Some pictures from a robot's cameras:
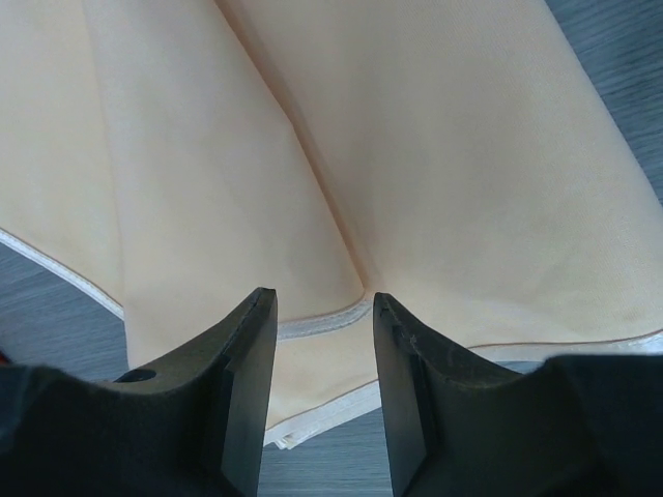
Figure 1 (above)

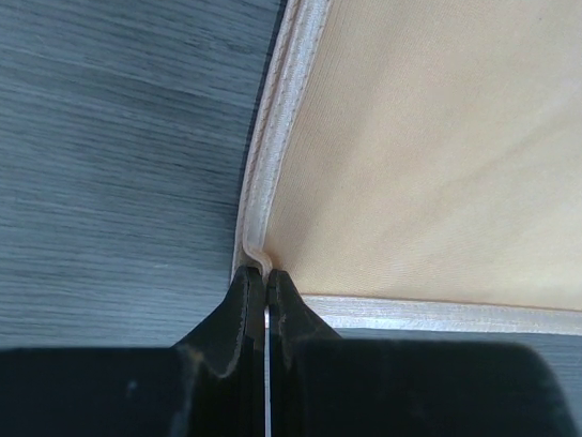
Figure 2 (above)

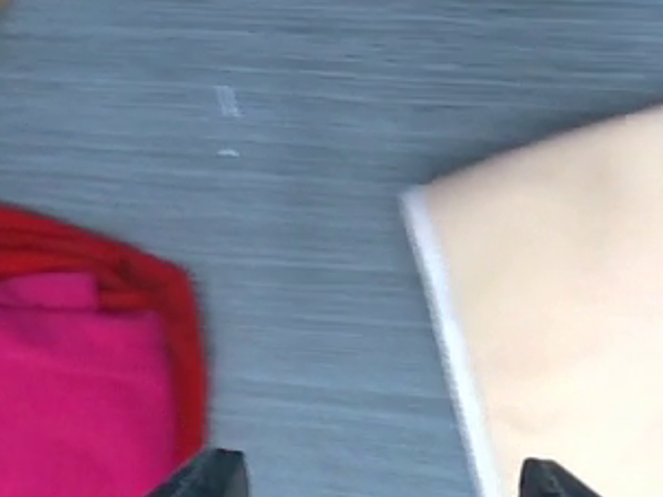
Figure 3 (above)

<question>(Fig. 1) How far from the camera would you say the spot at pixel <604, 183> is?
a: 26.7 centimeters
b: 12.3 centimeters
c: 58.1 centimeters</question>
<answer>b</answer>
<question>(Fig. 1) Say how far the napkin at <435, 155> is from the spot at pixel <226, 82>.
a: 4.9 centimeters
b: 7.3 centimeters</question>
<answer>b</answer>
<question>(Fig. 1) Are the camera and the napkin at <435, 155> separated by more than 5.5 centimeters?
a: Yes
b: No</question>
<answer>a</answer>
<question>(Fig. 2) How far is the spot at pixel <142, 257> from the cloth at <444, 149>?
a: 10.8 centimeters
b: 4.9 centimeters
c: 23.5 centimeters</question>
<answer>a</answer>
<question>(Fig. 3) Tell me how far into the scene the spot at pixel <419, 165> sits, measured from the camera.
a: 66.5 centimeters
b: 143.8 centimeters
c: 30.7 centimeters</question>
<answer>c</answer>
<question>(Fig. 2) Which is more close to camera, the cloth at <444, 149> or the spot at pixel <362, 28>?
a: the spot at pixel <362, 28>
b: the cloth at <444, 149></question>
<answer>a</answer>
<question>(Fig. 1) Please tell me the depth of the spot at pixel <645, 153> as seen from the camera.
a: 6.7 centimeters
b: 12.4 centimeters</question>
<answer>b</answer>
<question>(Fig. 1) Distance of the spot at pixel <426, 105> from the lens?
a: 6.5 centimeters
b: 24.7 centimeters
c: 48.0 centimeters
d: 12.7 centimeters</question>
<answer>d</answer>
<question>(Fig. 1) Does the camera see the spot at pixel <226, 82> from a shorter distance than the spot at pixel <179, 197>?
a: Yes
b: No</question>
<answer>a</answer>
